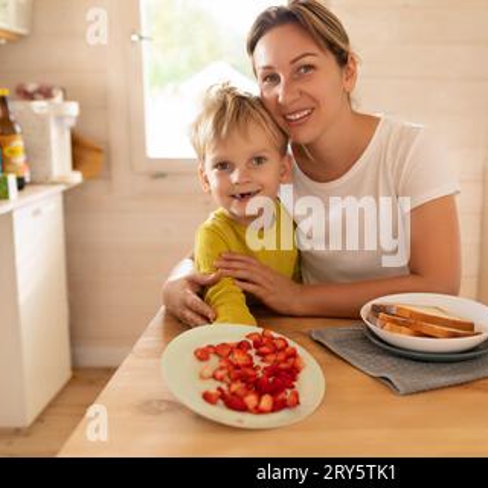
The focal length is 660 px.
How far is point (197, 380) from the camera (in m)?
0.802
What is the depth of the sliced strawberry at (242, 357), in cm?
82.9
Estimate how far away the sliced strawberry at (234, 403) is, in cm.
74.1
